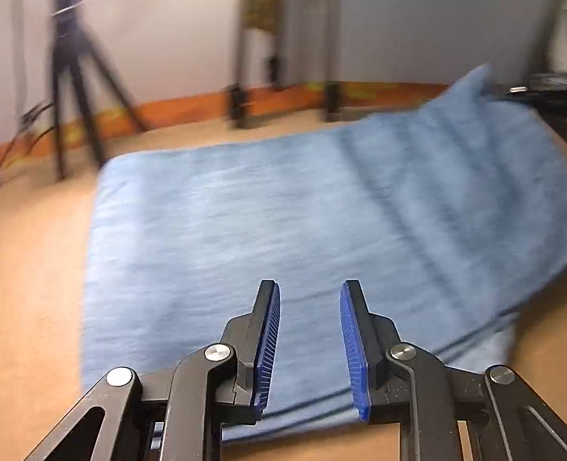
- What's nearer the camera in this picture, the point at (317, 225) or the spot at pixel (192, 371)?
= spot at pixel (192, 371)
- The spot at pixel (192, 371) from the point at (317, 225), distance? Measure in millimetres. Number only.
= 182
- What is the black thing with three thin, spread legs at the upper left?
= A tripod
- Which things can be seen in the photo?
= A blue cloth, a black two-fingered gripper, a tripod, a tan surface and an orange patterned strip are in view.
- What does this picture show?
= A robot gripper with two open fingers is in front of a blue cloth spread on a tan surface, with black stand legs in the background.
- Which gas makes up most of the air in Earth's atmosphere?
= Nitrogen
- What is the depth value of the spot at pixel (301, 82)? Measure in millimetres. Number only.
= 428
